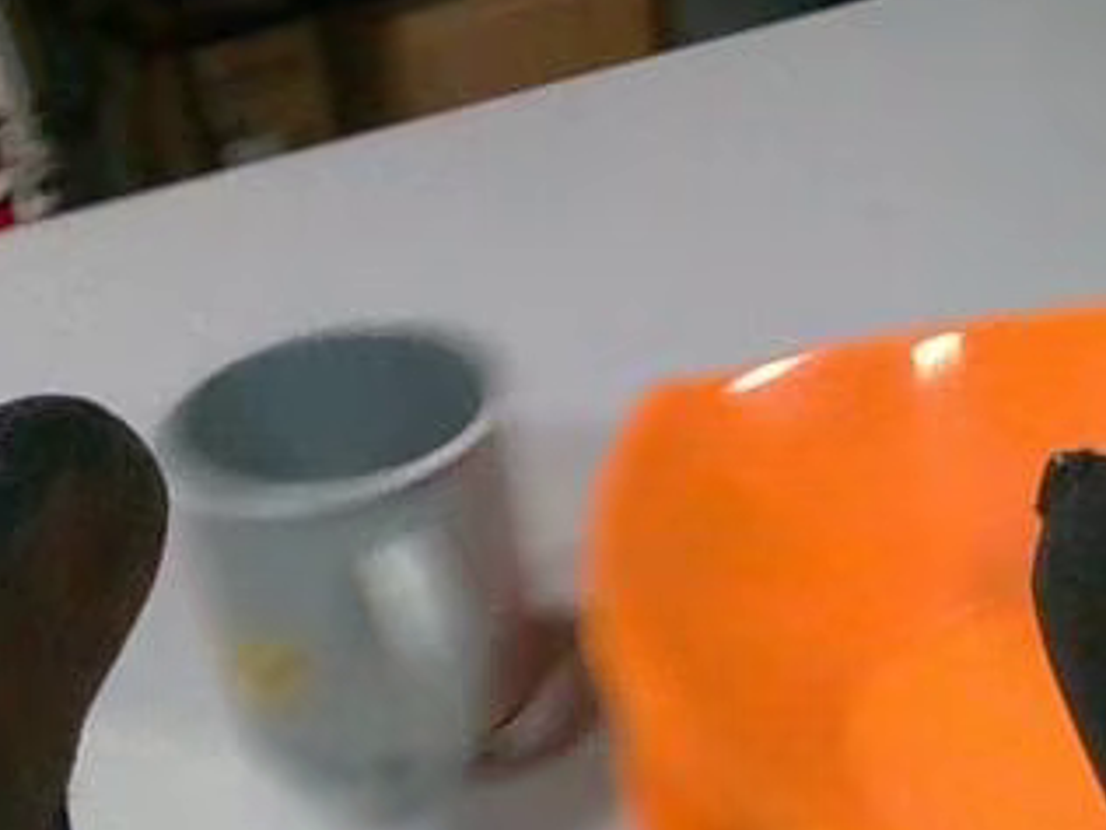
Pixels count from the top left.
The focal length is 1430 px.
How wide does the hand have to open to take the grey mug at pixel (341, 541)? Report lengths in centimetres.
Best guess: 7.0cm.
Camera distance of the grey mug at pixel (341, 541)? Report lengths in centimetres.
Looks like 28.2cm.
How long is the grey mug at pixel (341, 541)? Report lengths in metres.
Roughly 0.109m at its longest.
